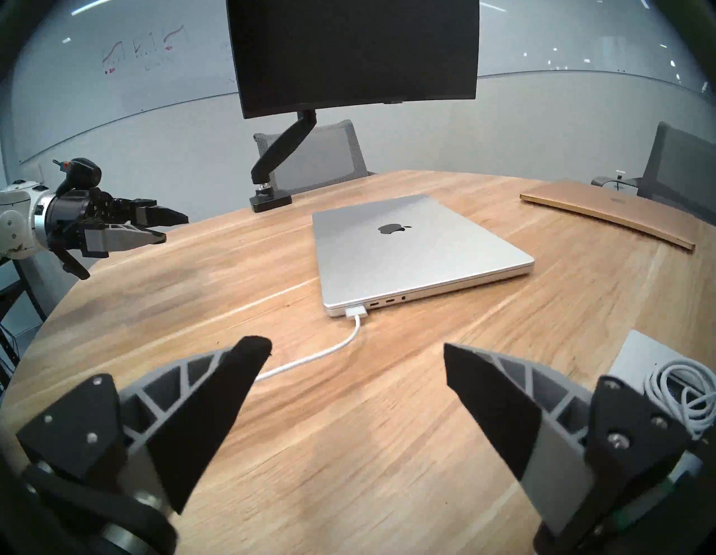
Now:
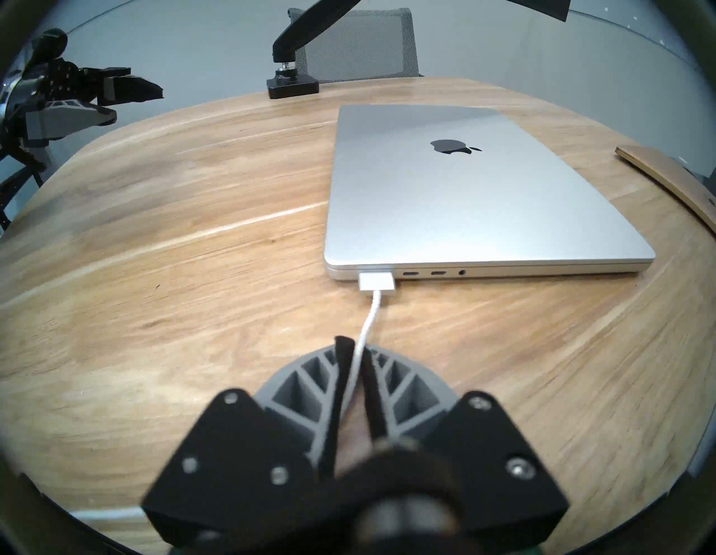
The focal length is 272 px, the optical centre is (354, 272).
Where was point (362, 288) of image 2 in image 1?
[348, 316]
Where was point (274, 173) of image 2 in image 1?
[277, 266]
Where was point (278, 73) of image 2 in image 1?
[257, 192]
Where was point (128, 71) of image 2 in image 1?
[155, 202]
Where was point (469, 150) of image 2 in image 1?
[403, 228]
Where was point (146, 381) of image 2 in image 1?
hidden
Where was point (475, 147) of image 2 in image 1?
[408, 225]
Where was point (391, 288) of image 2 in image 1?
[364, 312]
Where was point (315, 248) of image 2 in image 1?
[316, 303]
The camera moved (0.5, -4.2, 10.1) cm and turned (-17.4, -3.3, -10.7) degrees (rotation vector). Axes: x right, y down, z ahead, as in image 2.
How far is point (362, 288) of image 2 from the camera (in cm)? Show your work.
Same point in image 1: (348, 316)
Lens distortion: small
With the camera's turn undone = (348, 316) rotated by (17.4, 3.3, 10.7) degrees = (363, 233)
Shift in y = 233 - 288 = -55 px
Pixels from centre = 233 - 272 = -39 px
Depth = (focal length · move down - pixels from centre · move ahead) / shift = (272 · (-4.2) - (-39) · 10.1) / (-55) = (-1142.4 - (-393.9)) / (-55) = -748.5 / (-55) = 13.6 cm
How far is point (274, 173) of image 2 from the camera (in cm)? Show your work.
Same point in image 1: (277, 266)
Lens distortion: small
With the camera's turn undone = (277, 266) rotated by (17.4, 3.3, 10.7) degrees = (300, 167)
Shift in x = 300 - 274 = 26 px
Pixels from centre = 300 - 354 = -54 px
Depth = (focal length · move right - pixels from centre · move ahead) / shift = (272 · 0.5 - (-54) · 10.1) / 26 = (136 - (-545.4)) / 26 = 681.4 / 26 = 26.2 cm
